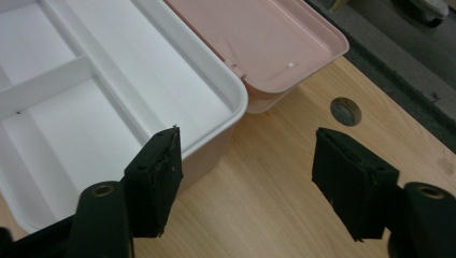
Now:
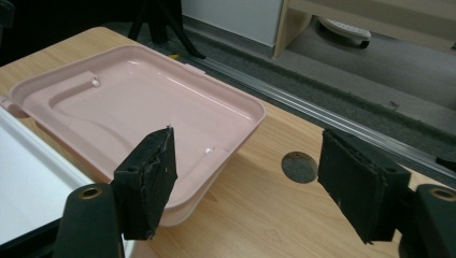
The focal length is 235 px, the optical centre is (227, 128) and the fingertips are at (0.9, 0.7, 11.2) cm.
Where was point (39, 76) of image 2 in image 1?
out of view
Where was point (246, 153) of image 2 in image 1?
[304, 86]
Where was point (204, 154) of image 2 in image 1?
[287, 67]
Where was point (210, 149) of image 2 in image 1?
[293, 64]
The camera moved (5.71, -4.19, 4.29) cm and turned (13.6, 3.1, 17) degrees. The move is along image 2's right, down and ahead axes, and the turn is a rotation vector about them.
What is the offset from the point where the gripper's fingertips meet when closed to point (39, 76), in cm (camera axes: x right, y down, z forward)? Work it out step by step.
In image 1: out of view, so can't triangulate
Depth by eye ~ 24.1 cm
Right of the camera ~ -19.6 cm
Down from the camera ~ -5.4 cm
From the fingertips = (right, down, depth) - fingertips = (-19.6, -5.4, 24.1) - (0.9, 0.7, 11.2) = (-20.5, -6.1, 12.9) cm
Between the fingers? no
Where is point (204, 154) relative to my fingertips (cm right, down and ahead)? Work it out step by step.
In image 1: (287, 67)
Lens distortion: small
Corrected for the turn = (287, 67) rotated by (-13.6, -3.1, -17) degrees = (260, 111)
Shift in x = 260 - 204 = 56 px
Pixels from centre = 260 - 227 = 33 px
Depth = (focal length * move right - pixels from centre * move ahead) / shift = (235 * 5.71 - 33 * 4.29) / 56 = (1341.85 - 141.57) / 56 = 1200.28 / 56 = 21.4 cm
Right of the camera = (x - centre x) * depth / focal length = (204 - 227) * 21.4 / 235 = -2.1 cm
Down from the camera = (y - centre y) * depth / focal length = (154 - 128) * 21.4 / 235 = 2.4 cm
From the fingertips = (right, down, depth) - fingertips = (-2.1, 2.4, 21.4) - (0.9, 0.7, 11.2) = (-3.0, 1.7, 10.2) cm
Between the fingers? no
